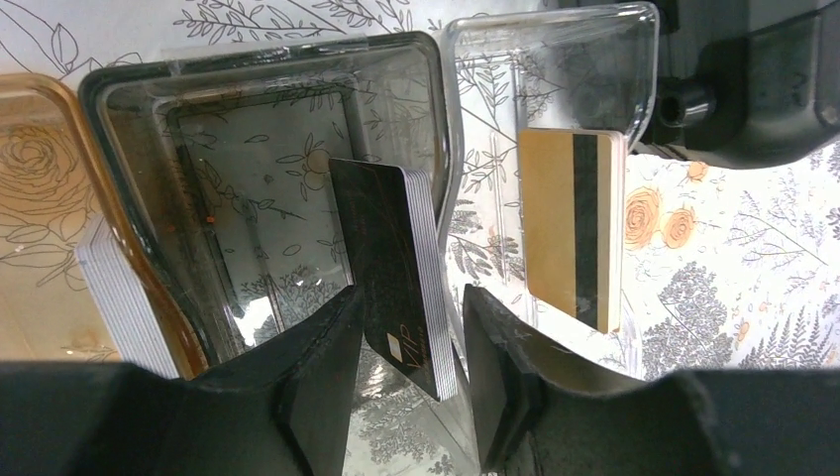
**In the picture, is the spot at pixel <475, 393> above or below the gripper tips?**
In the picture, the spot at pixel <475, 393> is below the gripper tips.

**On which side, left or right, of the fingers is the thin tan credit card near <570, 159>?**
From what I can see, right.

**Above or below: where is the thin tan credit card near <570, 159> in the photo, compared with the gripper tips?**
In the photo, the thin tan credit card near <570, 159> is above the gripper tips.

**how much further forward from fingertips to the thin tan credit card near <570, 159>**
Roughly 5.7 centimeters.

